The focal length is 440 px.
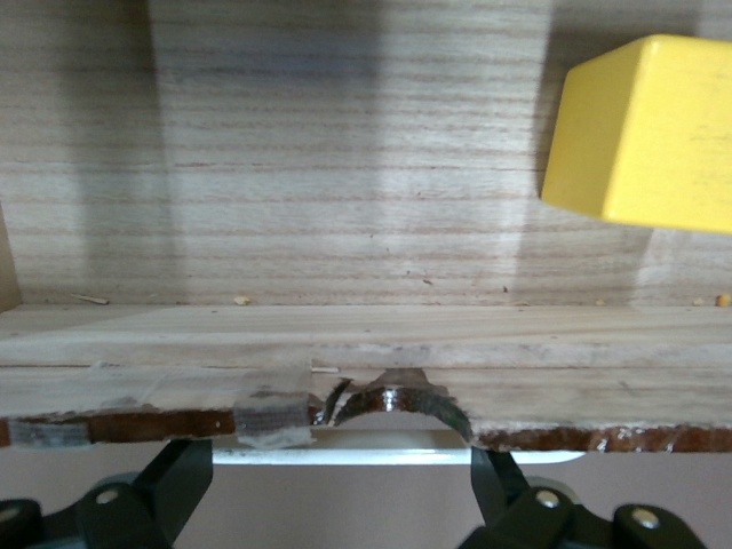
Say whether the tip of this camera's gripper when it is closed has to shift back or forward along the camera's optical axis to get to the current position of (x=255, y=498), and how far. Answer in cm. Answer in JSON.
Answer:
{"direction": "forward", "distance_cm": 16.8}

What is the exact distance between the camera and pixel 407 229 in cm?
17.3

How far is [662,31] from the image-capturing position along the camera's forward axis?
0.507 ft

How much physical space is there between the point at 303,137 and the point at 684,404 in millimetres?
151

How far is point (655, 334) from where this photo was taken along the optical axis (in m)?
0.159

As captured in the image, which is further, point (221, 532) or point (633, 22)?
point (221, 532)

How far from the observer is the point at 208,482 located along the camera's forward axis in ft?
0.489

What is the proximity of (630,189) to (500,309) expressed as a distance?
71 mm

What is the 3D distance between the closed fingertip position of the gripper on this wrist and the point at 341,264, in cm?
6.9

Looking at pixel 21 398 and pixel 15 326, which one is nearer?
pixel 21 398

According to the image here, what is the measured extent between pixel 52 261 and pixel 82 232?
0.018 m

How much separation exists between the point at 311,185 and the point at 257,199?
0.021 m

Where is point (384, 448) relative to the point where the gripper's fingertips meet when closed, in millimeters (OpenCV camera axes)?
(16, 2, 4)

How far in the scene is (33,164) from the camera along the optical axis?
0.162m

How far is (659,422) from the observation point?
12.1cm

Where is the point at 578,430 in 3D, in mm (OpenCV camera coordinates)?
(56, 41, 119)

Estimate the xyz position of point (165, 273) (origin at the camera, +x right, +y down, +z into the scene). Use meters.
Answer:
(-0.081, -0.002, 0.174)

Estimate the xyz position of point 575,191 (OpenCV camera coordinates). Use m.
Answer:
(0.067, -0.029, 0.143)

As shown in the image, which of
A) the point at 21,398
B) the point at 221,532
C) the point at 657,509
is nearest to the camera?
the point at 657,509

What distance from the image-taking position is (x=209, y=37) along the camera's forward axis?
153 millimetres

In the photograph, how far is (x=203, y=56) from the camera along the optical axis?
6.08 inches

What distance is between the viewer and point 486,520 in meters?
0.131

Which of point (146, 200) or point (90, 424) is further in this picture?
point (146, 200)

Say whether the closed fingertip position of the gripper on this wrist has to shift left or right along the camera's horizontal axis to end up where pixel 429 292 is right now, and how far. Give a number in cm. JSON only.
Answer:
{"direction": "right", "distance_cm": 3.5}

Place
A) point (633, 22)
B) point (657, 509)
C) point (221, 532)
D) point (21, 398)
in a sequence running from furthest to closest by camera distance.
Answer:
point (221, 532) → point (633, 22) → point (21, 398) → point (657, 509)

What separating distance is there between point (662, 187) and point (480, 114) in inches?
2.64

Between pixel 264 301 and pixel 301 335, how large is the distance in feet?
0.109
